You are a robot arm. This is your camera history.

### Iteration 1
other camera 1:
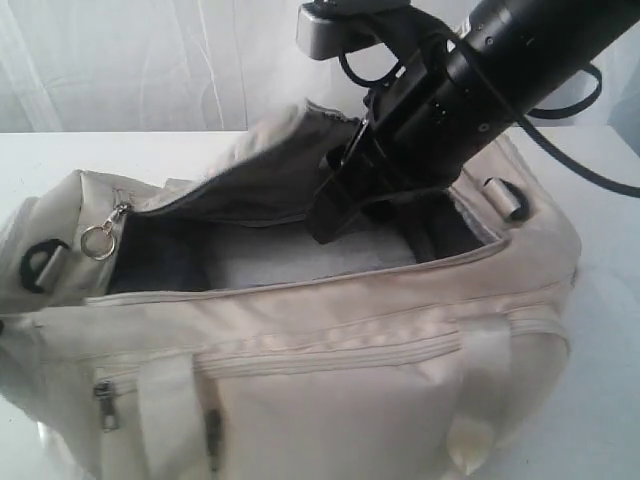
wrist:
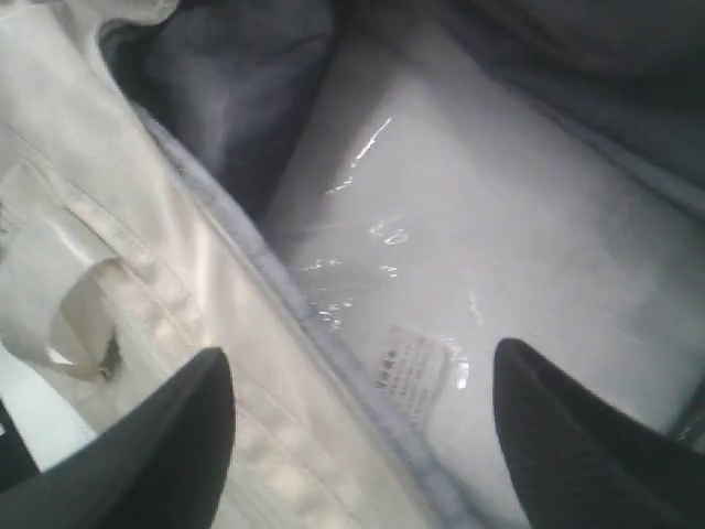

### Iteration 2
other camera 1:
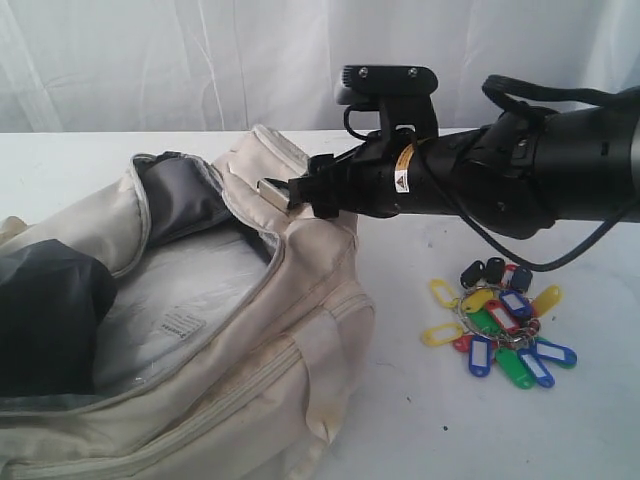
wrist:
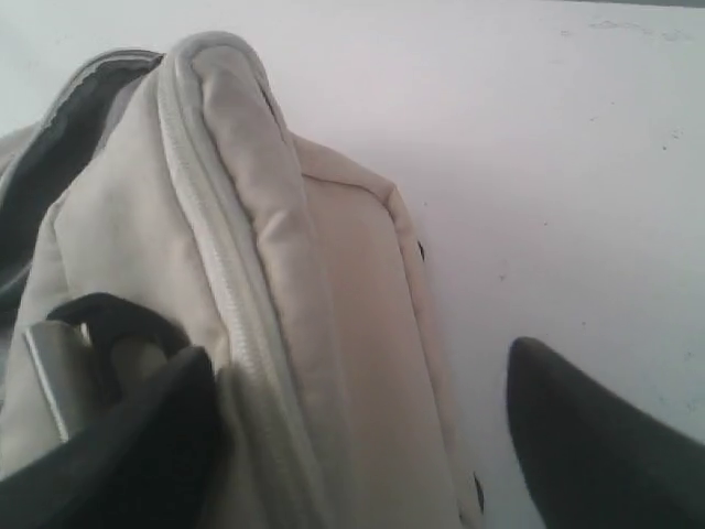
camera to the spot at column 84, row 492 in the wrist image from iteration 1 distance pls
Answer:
About 68mm.
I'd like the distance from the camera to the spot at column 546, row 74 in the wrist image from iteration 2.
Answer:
About 406mm.
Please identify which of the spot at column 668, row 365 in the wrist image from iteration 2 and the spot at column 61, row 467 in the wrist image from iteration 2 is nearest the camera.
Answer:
The spot at column 61, row 467 in the wrist image from iteration 2.
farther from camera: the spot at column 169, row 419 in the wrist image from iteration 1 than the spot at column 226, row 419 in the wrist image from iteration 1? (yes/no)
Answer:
No.
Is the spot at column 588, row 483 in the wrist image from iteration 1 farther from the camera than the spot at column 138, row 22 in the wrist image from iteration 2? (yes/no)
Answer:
No.
